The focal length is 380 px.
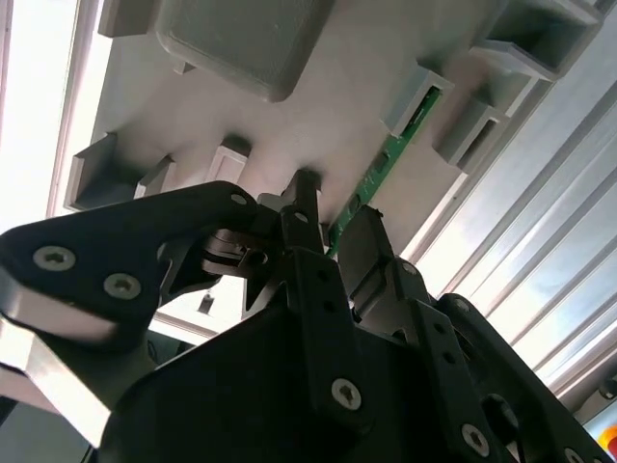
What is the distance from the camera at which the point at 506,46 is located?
0.167 m

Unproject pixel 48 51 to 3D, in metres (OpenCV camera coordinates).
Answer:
(-0.141, -0.096, 0.205)

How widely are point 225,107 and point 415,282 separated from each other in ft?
0.484

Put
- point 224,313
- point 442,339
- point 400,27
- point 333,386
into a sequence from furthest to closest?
point 224,313
point 400,27
point 442,339
point 333,386

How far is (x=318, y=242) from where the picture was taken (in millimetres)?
113

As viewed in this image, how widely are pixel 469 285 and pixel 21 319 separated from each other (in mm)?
277

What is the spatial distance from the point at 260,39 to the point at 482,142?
0.163 m

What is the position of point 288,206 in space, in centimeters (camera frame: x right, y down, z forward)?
(-0.6, -0.7, 12.4)

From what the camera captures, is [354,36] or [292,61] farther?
[354,36]

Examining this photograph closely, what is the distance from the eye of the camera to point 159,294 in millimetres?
74

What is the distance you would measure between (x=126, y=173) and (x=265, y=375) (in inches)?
7.88

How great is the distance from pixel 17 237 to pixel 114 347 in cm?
2.7

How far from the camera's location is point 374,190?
0.218 m

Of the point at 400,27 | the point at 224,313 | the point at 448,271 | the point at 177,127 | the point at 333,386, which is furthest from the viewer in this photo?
the point at 224,313

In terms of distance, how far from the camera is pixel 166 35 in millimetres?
73

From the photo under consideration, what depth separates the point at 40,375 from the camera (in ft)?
0.227

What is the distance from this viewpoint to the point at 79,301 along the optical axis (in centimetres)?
6.5

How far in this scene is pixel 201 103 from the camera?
211mm

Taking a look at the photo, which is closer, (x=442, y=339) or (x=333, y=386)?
(x=333, y=386)

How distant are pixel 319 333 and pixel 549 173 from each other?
229mm

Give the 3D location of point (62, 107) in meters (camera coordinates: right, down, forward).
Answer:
(-0.143, -0.071, 0.220)

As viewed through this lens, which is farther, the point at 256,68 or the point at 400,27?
the point at 400,27

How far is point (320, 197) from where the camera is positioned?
239mm
